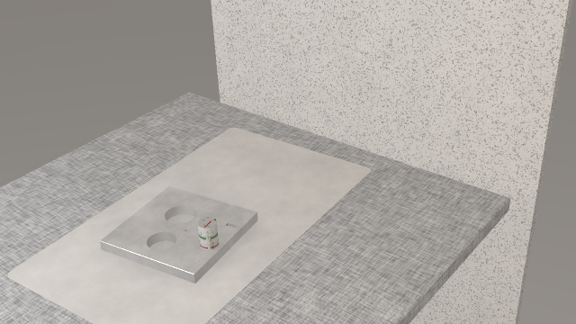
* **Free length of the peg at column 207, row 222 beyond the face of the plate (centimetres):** 4 cm
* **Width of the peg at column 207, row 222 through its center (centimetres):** 3 cm
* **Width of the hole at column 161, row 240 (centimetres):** 5 cm
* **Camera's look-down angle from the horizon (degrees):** 31 deg
